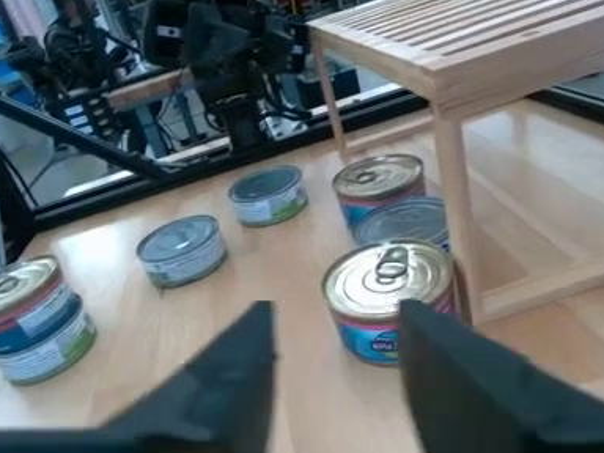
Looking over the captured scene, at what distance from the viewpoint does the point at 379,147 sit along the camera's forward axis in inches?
25.68

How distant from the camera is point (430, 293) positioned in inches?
12.02

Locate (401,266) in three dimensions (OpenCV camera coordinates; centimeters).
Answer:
(6.4, 2.6, 32.9)

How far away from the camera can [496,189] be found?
18.47 inches

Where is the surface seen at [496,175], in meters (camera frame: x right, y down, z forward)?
(0.186, -0.049, 0.493)

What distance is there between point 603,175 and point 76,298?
46.5 centimetres

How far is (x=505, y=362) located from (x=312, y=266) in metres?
0.360

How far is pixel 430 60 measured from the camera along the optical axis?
28.3 cm

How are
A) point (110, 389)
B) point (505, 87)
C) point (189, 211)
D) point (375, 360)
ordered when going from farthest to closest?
point (189, 211)
point (110, 389)
point (375, 360)
point (505, 87)

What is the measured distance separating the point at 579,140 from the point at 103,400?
0.490 meters

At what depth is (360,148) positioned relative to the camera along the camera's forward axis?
2.134 feet

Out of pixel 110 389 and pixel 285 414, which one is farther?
pixel 110 389

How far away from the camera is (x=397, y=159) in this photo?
1.585ft

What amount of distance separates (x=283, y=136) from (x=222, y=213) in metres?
0.186

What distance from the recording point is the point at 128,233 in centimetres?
62.9

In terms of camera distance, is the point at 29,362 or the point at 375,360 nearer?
the point at 375,360

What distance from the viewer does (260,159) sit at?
74.4cm

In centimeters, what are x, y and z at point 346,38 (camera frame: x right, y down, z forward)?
(3.5, -15.0, 41.2)

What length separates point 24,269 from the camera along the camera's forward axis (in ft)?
1.452

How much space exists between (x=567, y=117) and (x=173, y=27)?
43.5cm

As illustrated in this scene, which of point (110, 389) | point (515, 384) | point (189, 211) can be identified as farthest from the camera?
point (189, 211)

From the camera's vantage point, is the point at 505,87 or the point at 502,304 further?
the point at 502,304

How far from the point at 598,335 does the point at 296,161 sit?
0.461 metres
